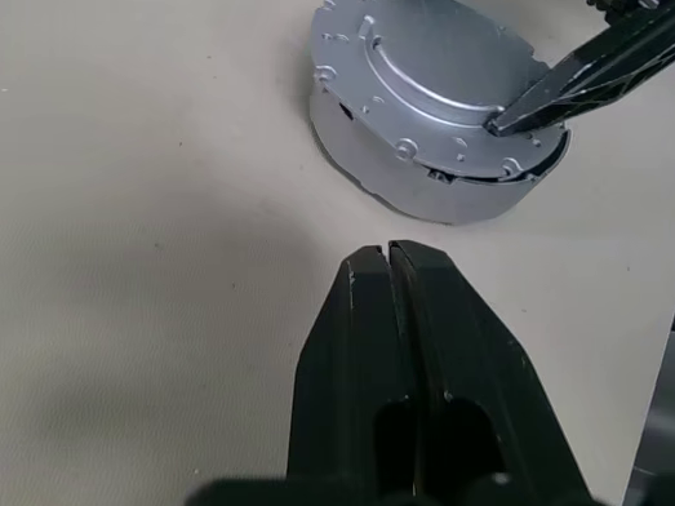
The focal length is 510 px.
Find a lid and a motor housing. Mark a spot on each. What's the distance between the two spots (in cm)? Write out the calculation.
Lid: at (435, 70), depth ≈ 16.5 cm
Motor housing: at (399, 167), depth ≈ 15.5 cm
Gap in the image plane ≈ 3.5 cm
Depth gap = 16.5 - 15.5 = 1.0 cm
Total distance = sqrt(gap in the image plane^2 + depth gap^2) = sqrt(3.5^2 + 1.0^2) = 3.6 cm
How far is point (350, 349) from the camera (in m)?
0.065
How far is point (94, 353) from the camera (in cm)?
12.7
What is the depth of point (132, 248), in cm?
14.4
